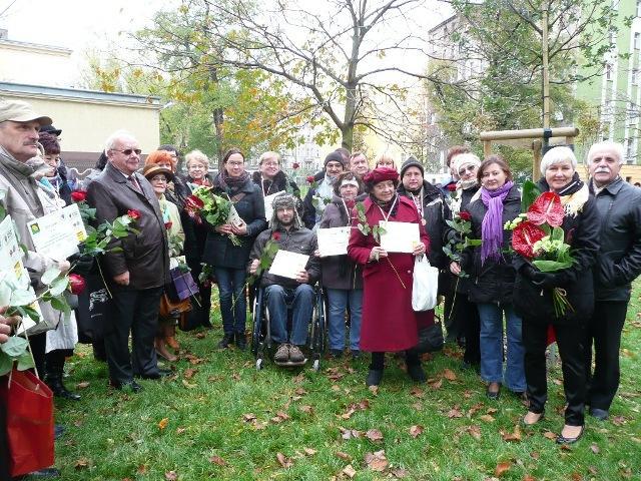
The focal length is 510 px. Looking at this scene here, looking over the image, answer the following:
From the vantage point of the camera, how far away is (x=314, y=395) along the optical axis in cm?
472

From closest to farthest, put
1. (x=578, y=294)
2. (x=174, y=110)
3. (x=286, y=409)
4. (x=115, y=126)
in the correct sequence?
(x=578, y=294)
(x=286, y=409)
(x=115, y=126)
(x=174, y=110)

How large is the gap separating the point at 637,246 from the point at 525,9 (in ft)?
21.8

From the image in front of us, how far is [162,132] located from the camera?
30516mm

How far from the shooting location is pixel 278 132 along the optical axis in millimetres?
11008

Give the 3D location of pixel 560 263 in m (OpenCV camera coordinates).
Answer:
(1.65, 0.16, 3.49)

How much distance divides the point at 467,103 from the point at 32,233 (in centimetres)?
921

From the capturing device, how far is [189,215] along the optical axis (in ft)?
18.8

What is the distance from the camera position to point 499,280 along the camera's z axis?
4.42 meters

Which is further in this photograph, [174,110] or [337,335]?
[174,110]

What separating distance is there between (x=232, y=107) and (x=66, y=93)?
7499 mm

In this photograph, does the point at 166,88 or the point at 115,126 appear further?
the point at 115,126

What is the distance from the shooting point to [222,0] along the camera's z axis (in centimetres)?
988

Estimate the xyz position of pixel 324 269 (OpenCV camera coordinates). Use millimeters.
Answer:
(39, 314, 5562)

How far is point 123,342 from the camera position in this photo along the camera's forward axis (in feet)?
15.1

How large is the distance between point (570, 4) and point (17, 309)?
9148mm

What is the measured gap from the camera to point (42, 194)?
3.39 metres

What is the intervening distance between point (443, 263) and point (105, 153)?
3.51 meters

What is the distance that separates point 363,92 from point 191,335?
668 centimetres

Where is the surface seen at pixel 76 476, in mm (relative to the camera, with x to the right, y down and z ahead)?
(-1639, 1585, 3402)

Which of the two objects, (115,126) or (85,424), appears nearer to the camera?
(85,424)

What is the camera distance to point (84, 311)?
14.3 feet

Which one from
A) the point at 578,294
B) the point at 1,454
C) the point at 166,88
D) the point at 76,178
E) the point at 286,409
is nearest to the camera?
the point at 1,454
